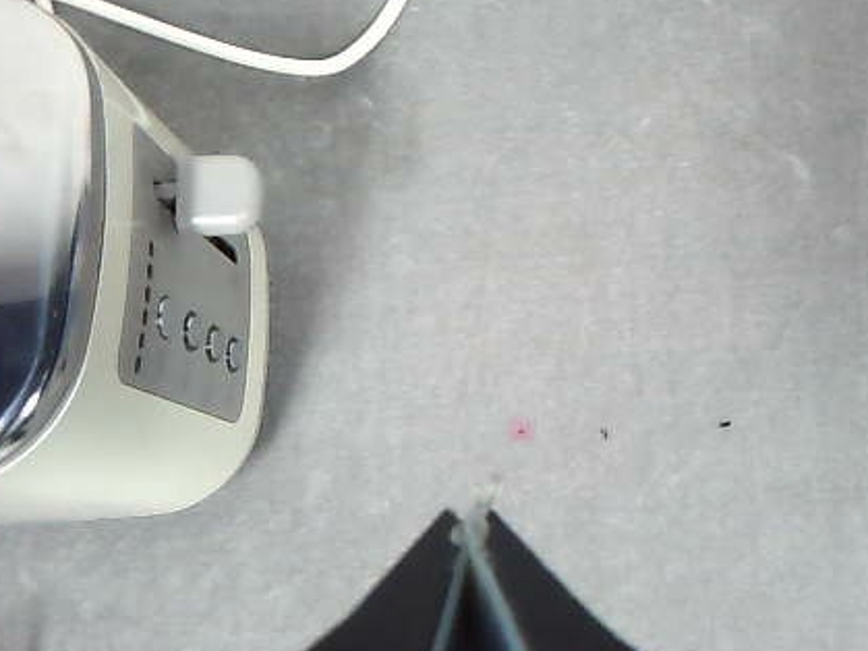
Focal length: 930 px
The left/right displacement of the toaster seen at (x=38, y=314) relative to the tool tip is 0.121 metres left.
To center on the button seen at (x=189, y=320), the arm must translate left.
Counting only the direction the gripper points, the toaster seen at (x=38, y=314) is ahead of the jaw tips by 0.126 metres.
